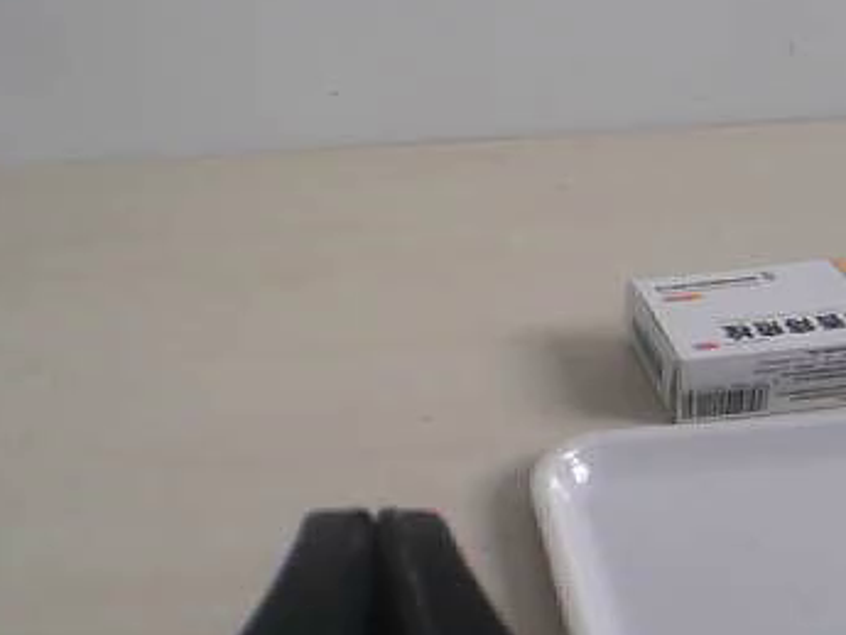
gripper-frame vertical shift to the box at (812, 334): 10.2 cm down
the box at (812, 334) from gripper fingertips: 35.7 cm
